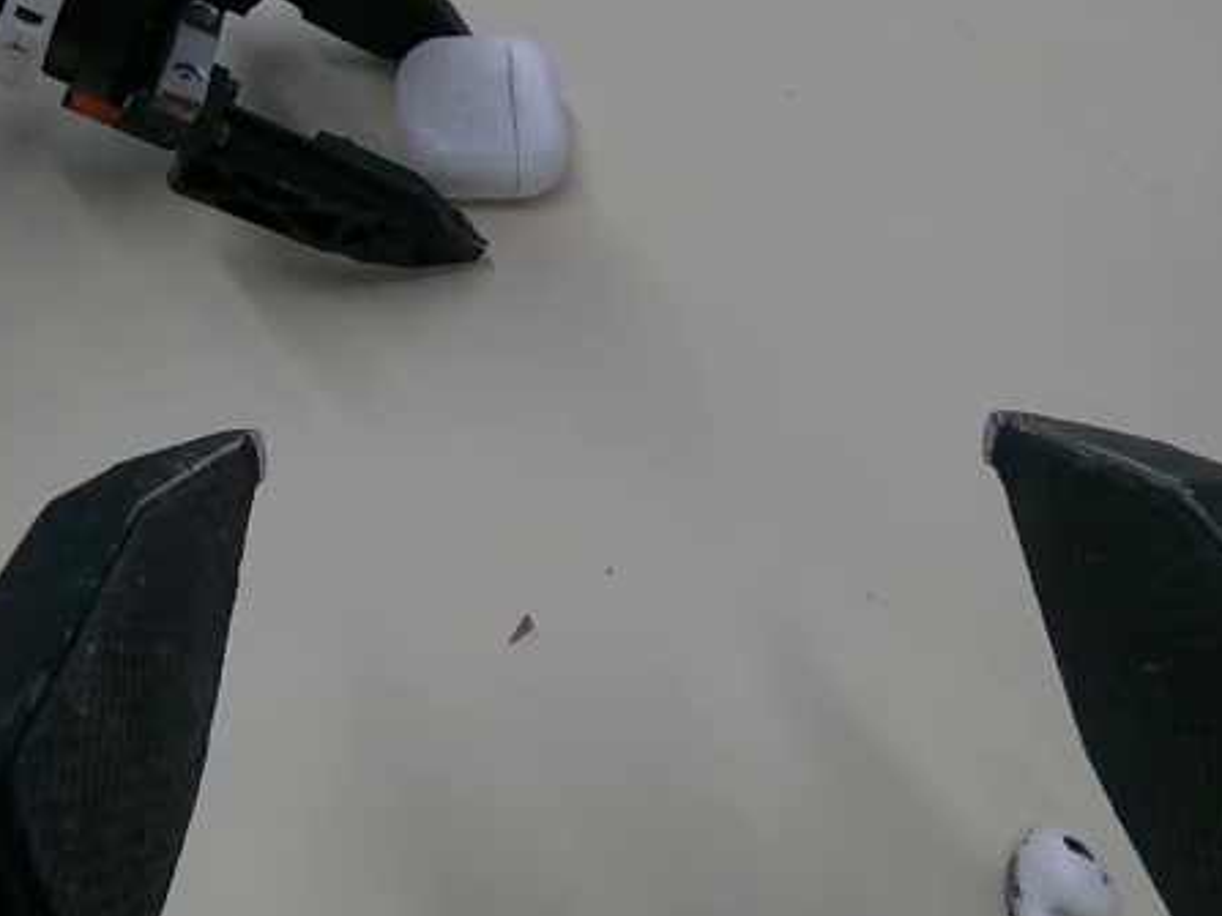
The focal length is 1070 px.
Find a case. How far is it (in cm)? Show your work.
Location: (479, 118)
Opposite edges: (397, 120), (567, 120)
Apparent size = 567 - 397 = 170 px
Actual size ~ 4.5 cm
Distance from the camera = focal length * actual size / apparent size = 1070 * 4.5 / 170 = 28.3 cm
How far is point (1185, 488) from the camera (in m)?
0.076
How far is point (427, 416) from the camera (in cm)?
24.5
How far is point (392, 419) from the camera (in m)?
0.243
